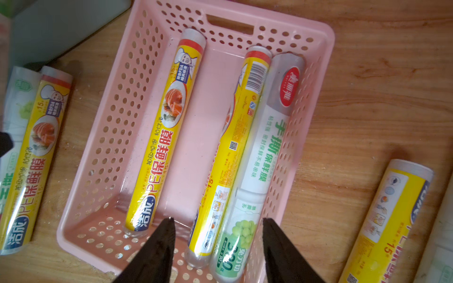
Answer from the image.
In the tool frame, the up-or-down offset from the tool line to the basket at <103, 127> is 4 millimetres up.
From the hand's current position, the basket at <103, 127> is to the left.
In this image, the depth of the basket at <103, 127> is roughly 217 millimetres.
